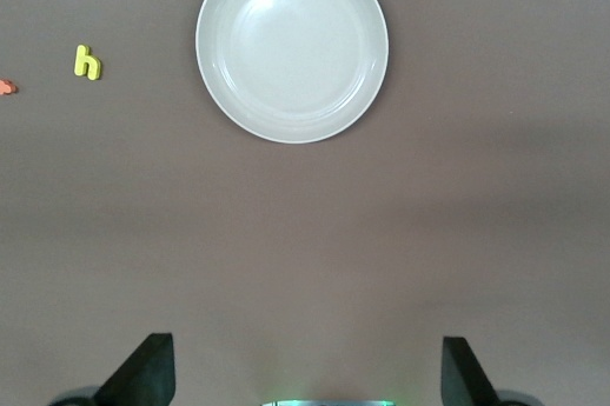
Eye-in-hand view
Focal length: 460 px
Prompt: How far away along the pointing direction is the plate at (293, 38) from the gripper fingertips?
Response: Around 13.5 inches

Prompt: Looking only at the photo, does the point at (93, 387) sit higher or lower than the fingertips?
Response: Lower

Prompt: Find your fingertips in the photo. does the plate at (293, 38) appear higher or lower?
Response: Higher

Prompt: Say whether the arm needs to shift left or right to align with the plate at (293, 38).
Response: Left

